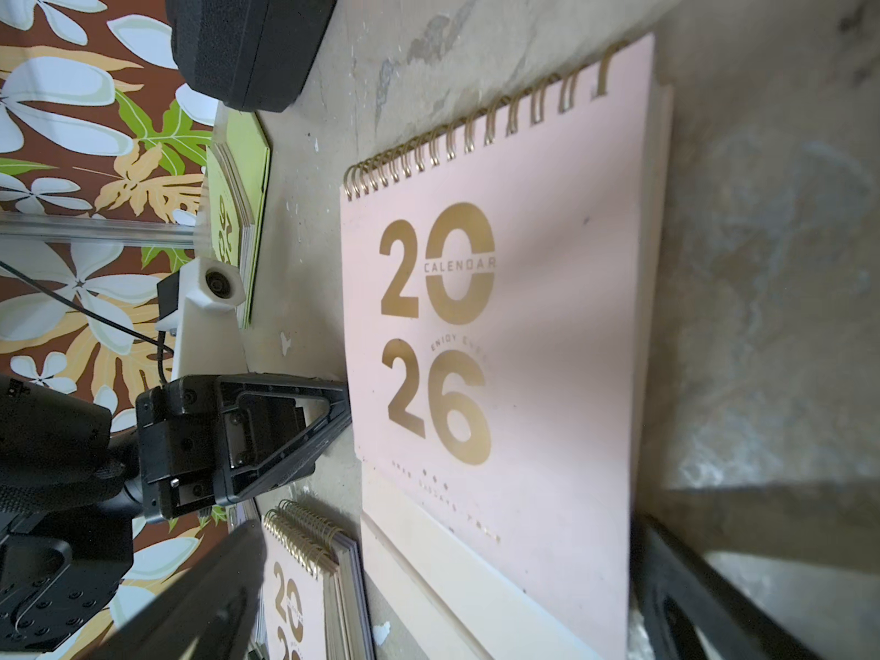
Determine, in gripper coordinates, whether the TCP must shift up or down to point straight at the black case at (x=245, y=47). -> up
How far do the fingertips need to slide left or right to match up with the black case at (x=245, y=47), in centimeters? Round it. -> left by 11cm
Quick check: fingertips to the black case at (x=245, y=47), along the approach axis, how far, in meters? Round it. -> 0.18m
